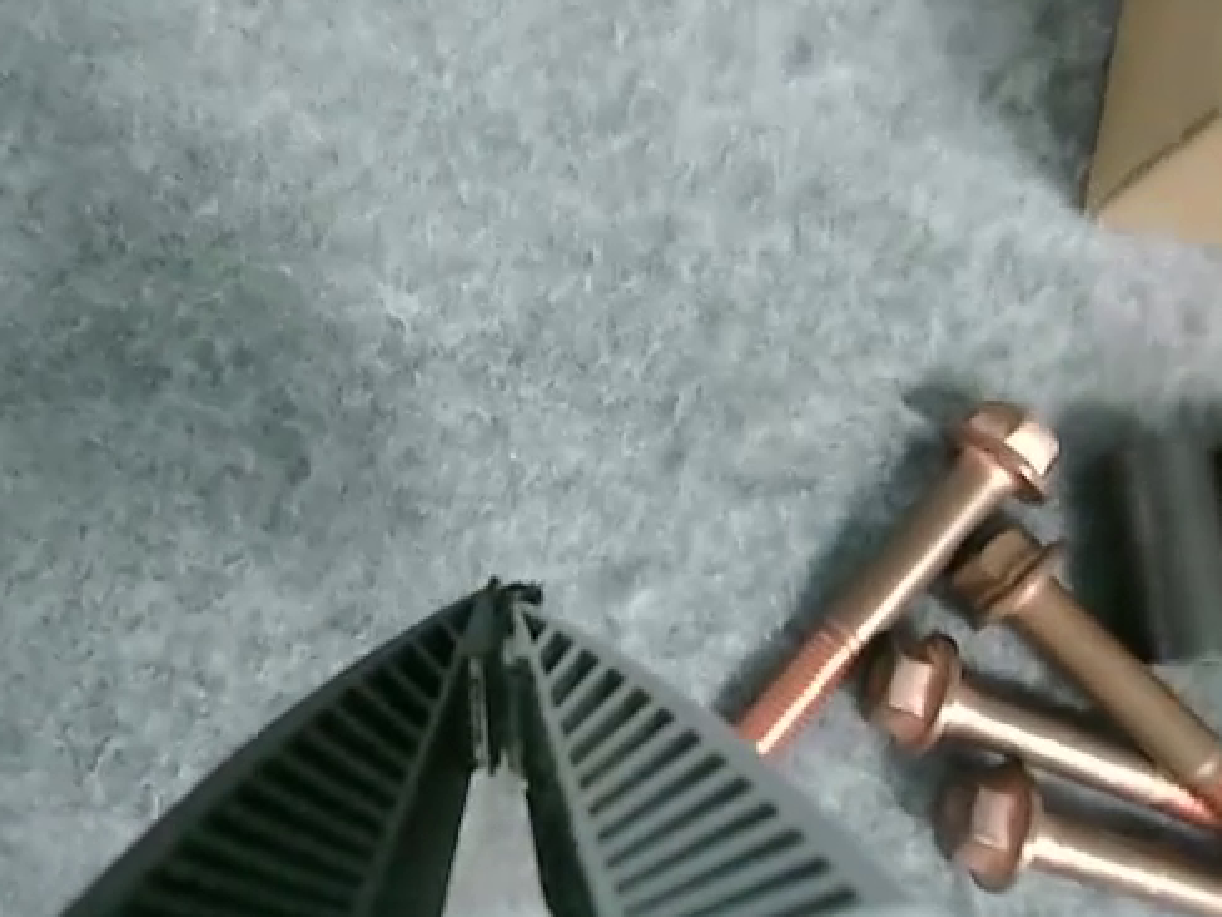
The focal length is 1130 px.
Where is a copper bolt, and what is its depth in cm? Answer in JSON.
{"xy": [1007, 452], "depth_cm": 18.3}
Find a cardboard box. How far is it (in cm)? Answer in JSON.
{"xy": [1220, 121], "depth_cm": 15.9}
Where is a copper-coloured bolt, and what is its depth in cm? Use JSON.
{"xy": [997, 828], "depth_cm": 17.9}
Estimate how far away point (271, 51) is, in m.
0.215
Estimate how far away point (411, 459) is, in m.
0.202
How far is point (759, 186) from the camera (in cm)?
20.7
